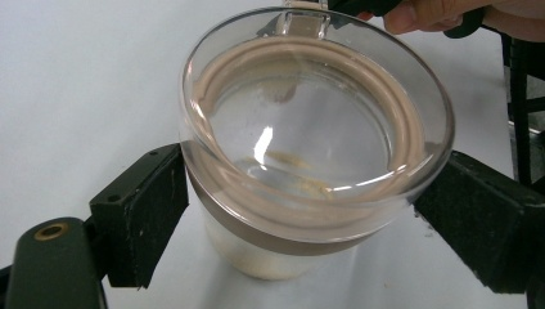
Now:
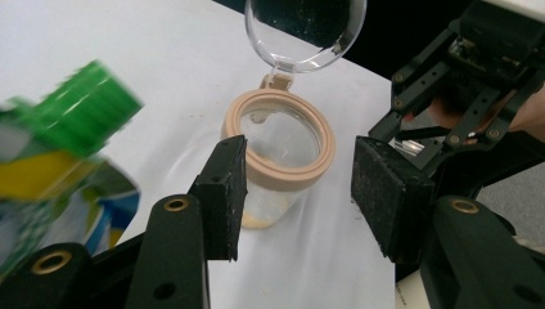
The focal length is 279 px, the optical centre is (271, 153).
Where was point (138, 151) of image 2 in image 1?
[107, 158]
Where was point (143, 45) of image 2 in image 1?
[132, 11]
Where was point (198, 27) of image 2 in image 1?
out of view
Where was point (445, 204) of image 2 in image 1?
on the gripper
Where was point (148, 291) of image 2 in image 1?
on the gripper
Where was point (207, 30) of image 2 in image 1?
out of view
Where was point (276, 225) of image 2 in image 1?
[314, 274]
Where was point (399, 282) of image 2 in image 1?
out of view
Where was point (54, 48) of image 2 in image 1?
[17, 25]
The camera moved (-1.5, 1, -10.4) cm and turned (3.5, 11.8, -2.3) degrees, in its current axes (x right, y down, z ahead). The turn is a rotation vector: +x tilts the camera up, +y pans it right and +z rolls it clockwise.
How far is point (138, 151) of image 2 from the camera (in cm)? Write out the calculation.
In image 1: (107, 158)
Lens distortion: small
With the camera's turn undone = (107, 158) rotated by (-3.5, -11.8, 2.3) degrees = (17, 168)
Parallax in x = 17 - 138 = -121 px
Pixels from centre = 17 - 271 = -254 px
Depth = (focal length * move right - pixels from centre * move ahead) / parallax = (279 * (-1.5) - (-254) * (-10.4)) / (-121) = (-418.5 - 2641.6) / (-121) = -3060.1 / (-121) = 25.3 cm
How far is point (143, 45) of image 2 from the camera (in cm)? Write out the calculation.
In image 1: (132, 11)
Lens distortion: small
With the camera's turn undone = (132, 11) rotated by (-3.5, -11.8, 2.3) degrees = (64, 7)
Parallax in x = 64 - 143 = -79 px
Pixels from centre = 64 - 271 = -207 px
Depth = (focal length * move right - pixels from centre * move ahead) / parallax = (279 * (-1.5) - (-207) * (-10.4)) / (-79) = (-418.5 - 2152.8) / (-79) = -2571.3 / (-79) = 32.5 cm
